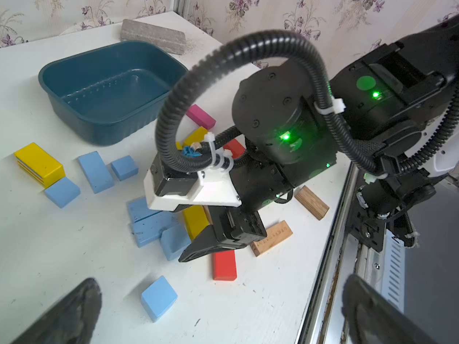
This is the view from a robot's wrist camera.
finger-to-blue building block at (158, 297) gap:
22 cm
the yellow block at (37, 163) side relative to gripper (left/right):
left
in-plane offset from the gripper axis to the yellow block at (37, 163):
25 cm left, then 8 cm down
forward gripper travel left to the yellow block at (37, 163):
22 cm
